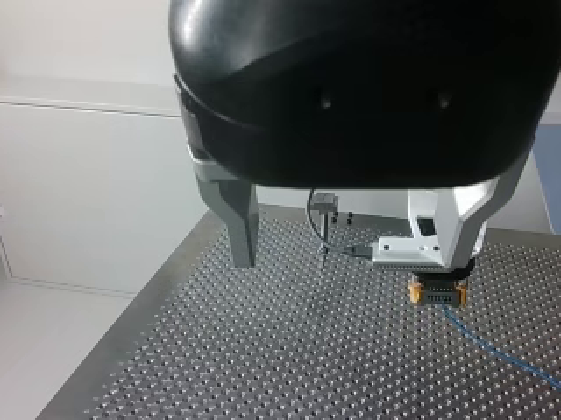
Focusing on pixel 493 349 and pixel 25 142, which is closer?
pixel 493 349

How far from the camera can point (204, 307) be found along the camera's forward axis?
2.575 ft

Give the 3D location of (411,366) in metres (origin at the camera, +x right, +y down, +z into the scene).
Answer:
(0.168, 0.202, 0.671)

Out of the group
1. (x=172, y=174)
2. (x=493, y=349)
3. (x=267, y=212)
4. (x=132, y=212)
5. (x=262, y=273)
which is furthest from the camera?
(x=132, y=212)

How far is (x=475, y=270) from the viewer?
876 millimetres

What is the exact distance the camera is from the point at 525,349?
2.290 ft

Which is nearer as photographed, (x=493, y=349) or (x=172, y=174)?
(x=493, y=349)

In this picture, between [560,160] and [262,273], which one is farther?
[560,160]

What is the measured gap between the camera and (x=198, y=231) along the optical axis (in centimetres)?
99.3

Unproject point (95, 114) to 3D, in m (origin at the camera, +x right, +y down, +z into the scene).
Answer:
(-0.550, -0.284, 1.640)

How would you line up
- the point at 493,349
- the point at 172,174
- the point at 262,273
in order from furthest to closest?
the point at 172,174 → the point at 262,273 → the point at 493,349

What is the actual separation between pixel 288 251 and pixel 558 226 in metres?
0.532

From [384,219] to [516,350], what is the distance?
0.402m

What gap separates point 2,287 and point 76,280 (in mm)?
293

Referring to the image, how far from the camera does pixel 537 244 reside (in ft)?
3.127

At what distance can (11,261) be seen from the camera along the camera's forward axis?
6.582 ft

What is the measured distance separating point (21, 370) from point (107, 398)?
121.7 centimetres

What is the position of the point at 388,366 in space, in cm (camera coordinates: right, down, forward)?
(13.8, 20.1, 67.1)

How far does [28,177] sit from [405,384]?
156.2cm

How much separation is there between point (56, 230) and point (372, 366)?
1523 mm

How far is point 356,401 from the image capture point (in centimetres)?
61.9

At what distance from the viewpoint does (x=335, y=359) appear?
68.3 centimetres

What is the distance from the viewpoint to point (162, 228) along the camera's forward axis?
179.0cm
